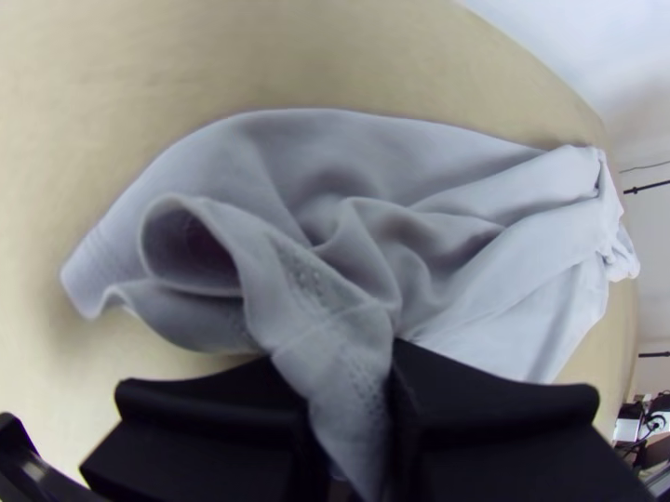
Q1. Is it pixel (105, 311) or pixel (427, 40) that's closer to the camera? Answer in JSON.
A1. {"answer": "pixel (105, 311)"}

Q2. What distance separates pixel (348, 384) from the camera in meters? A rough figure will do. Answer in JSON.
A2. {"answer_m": 0.07}

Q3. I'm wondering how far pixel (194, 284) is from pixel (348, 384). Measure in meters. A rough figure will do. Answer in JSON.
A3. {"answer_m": 0.05}

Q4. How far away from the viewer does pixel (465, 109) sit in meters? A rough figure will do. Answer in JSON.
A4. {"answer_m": 0.19}

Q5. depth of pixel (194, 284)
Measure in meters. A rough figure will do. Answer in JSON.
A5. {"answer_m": 0.09}

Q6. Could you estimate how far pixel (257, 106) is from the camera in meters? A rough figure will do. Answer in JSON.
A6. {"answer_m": 0.11}

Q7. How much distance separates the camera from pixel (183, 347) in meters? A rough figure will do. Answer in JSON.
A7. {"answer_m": 0.09}

